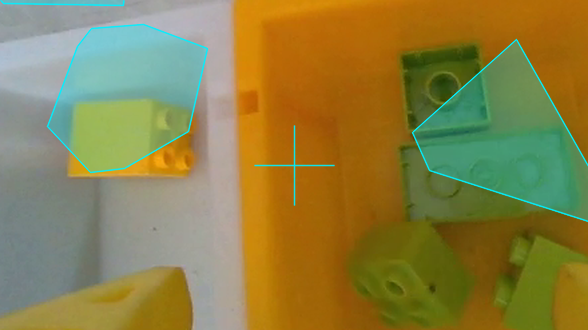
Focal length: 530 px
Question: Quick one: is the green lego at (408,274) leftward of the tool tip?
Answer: no

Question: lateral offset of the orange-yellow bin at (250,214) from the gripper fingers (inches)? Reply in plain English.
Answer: To be in line with the orange-yellow bin at (250,214), the fingertips should slide 1.3 inches left.

